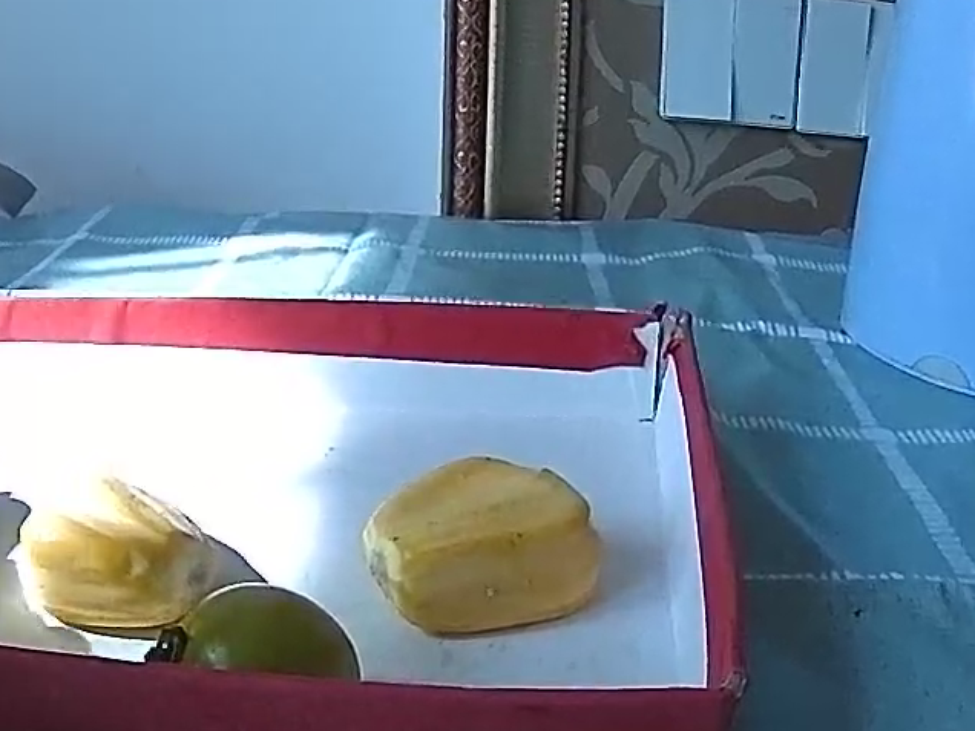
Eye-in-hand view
Would the robot find the small yellow fruit at [479, 547] narrow enough for its fingers, which open to 0.02m? Answer yes or no. -> no
Which direction on screen, down or up, brings the small yellow fruit at [479, 547] to the red box at [454, 376]? -> up
